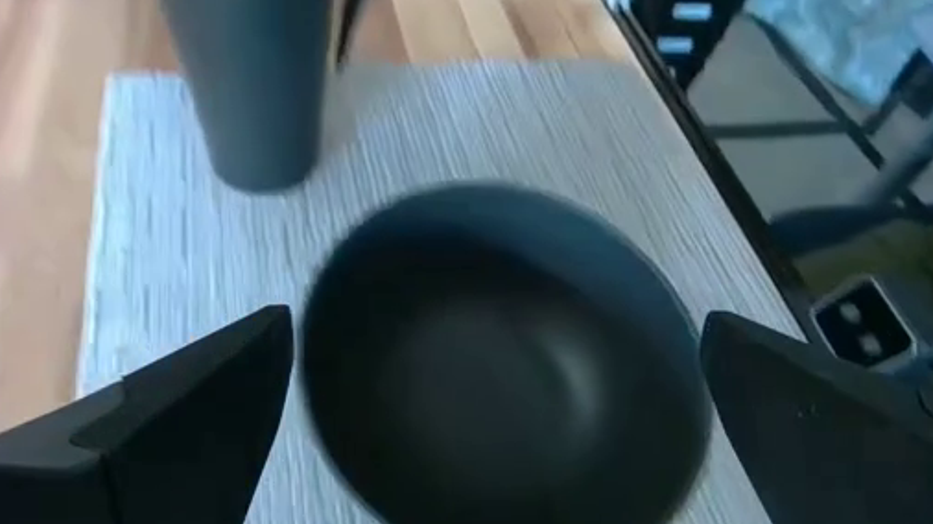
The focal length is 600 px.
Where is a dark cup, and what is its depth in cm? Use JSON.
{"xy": [240, 47], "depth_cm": 24.1}
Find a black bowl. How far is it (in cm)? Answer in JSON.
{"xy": [502, 371], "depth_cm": 27.4}
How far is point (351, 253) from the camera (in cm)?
23.4
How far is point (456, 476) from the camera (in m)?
0.24
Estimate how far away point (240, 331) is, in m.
0.09
